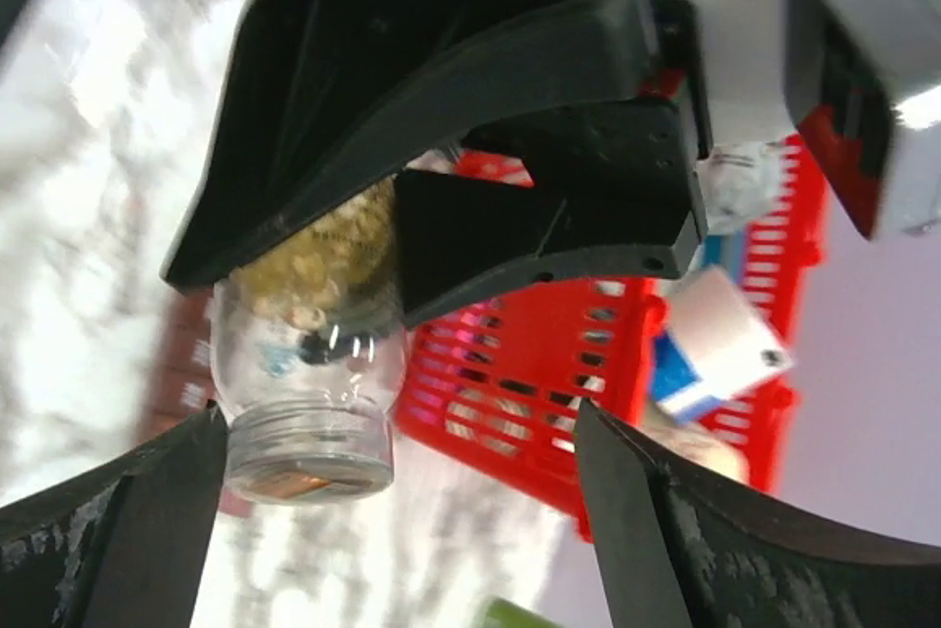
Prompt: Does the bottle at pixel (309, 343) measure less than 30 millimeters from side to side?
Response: Nope.

